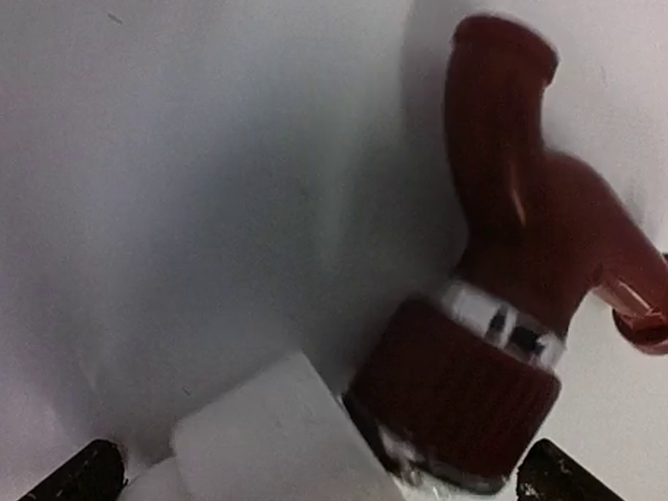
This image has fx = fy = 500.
**Question:** Of the white plastic elbow fitting located at column 273, row 475 and the spot at pixel column 159, row 403, which lies nearer to the camera?
**Answer:** The white plastic elbow fitting located at column 273, row 475.

**Question:** Report the depth value at the dark reddish-brown faucet located at column 530, row 240.
**Answer:** 90 mm.

**Question:** Between the white plastic elbow fitting located at column 273, row 475 and the dark reddish-brown faucet located at column 530, row 240, what's the distance?
**Answer:** 62 mm.

**Question:** Q: distance between the spot at pixel column 615, row 37 and the spot at pixel column 267, row 107?
**Answer:** 94 mm.

**Question:** If I drew a straight line from the spot at pixel column 159, row 403 to the spot at pixel column 22, row 93, how long would it be?
**Answer:** 66 mm.

**Question:** How much distance lies between the spot at pixel column 404, row 41 and the spot at pixel column 517, row 428, point to point?
**Answer:** 77 mm.

